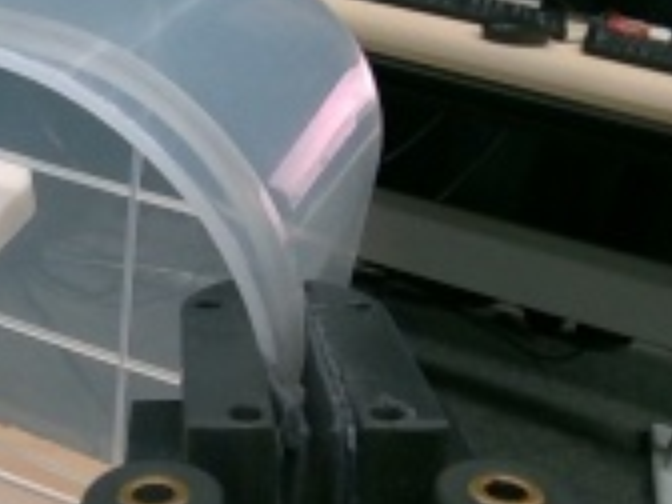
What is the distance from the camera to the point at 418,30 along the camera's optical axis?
123.9 centimetres

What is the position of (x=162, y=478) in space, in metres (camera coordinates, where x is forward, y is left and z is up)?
(0.073, 0.015, -0.019)

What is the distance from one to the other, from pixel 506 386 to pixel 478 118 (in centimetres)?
100.3

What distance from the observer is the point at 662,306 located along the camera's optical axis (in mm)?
1612

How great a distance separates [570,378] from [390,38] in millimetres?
1045

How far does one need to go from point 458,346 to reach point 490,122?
105.6 cm

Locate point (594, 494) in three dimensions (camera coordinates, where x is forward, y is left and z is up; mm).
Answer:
(1622, -453, -435)

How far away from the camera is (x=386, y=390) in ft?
0.281

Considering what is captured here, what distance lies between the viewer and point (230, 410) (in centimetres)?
8.3

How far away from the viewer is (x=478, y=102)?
98.3 centimetres

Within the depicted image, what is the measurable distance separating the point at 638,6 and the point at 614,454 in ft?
2.680

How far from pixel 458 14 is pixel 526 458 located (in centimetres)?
82.7

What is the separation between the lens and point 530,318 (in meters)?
2.099

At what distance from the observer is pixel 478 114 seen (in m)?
0.987

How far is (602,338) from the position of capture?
6.795ft

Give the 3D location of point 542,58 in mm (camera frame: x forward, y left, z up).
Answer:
(1206, -263, 253)

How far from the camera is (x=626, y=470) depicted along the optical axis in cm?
170.5
